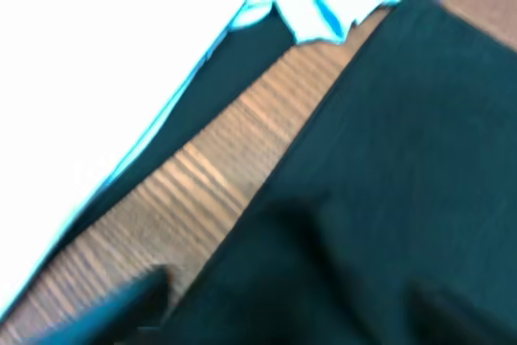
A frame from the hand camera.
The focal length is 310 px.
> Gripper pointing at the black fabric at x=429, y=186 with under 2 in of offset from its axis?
no
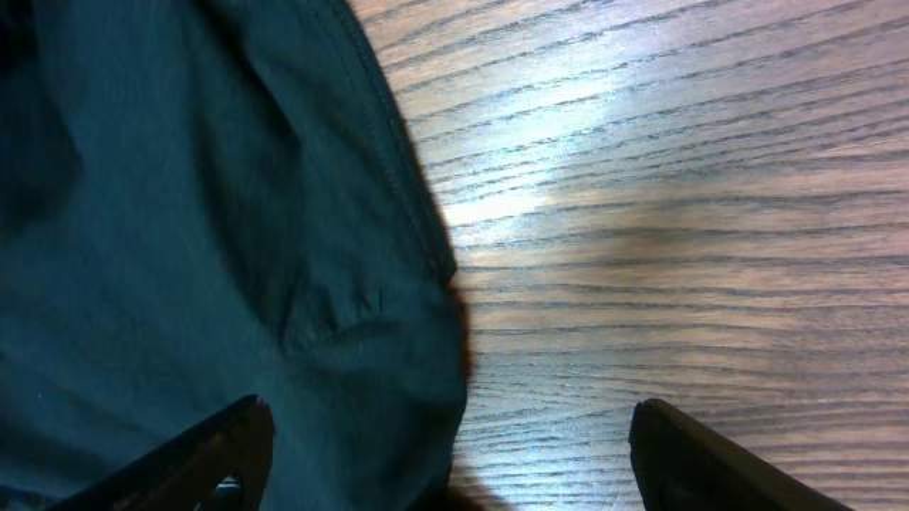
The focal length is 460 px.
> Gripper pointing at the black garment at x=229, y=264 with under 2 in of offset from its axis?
no
